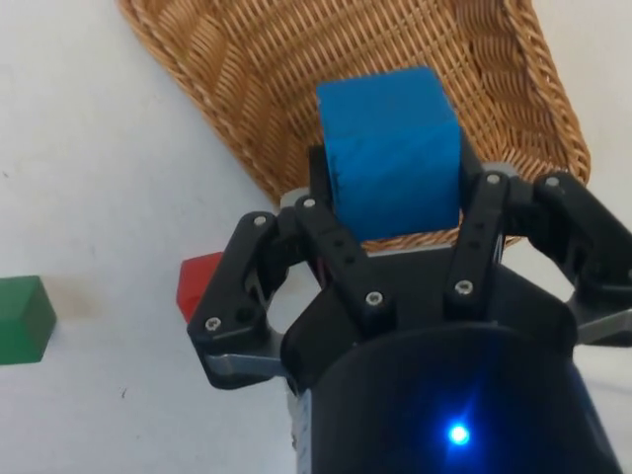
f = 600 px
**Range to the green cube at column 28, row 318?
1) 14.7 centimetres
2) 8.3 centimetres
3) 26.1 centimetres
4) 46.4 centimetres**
4

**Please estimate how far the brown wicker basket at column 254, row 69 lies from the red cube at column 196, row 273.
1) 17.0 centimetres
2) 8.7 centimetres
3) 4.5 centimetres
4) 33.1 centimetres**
1

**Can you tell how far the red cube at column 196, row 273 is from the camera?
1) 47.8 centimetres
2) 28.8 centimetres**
1

